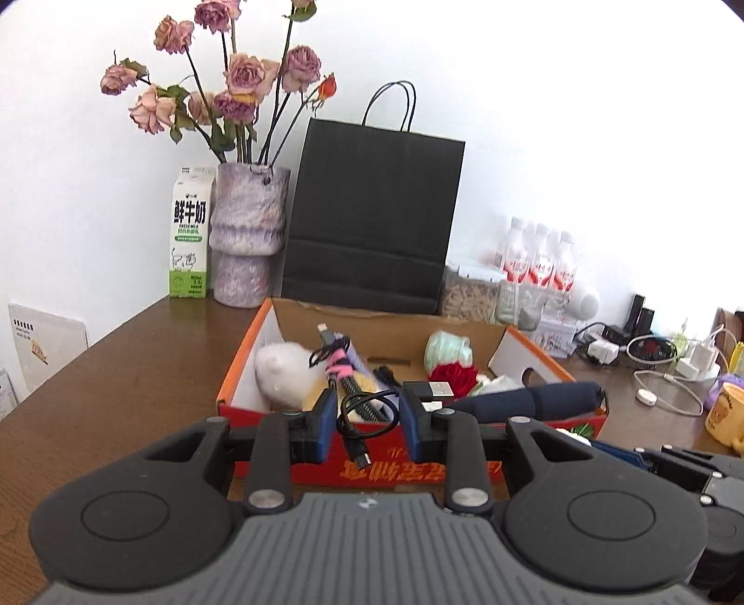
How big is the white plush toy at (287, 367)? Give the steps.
True span ≈ 5.5 cm
Endpoints: (267, 397), (302, 346)
Span in the image = √((302 - 267)² + (397 - 346)²) = 62 px
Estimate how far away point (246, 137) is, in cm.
46.6
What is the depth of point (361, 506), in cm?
5.7
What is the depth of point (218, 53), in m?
0.513
